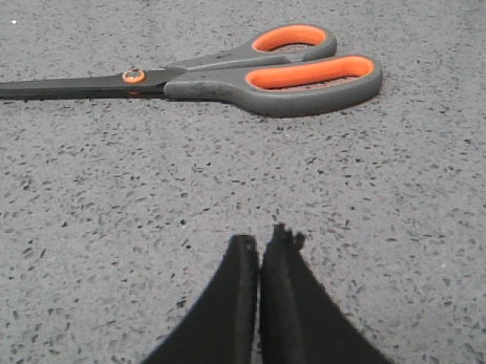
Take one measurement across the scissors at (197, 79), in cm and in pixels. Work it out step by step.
True size: about 18.1 cm
Edges: (10, 98), (374, 62)
Size in pixels = sqrt((374 - 10)^2 + (98 - 62)^2) = 366 px
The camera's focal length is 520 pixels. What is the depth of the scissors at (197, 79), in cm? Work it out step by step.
Distance = focal length * true size / size in pixels = 520 * 18.1 / 366 = 25.7 cm
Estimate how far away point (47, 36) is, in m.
0.312
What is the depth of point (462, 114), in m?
0.240
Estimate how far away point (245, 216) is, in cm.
18.8
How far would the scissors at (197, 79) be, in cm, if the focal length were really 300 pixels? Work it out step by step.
Distance = focal length * true size / size in pixels = 300 * 18.1 / 366 = 14.8 cm
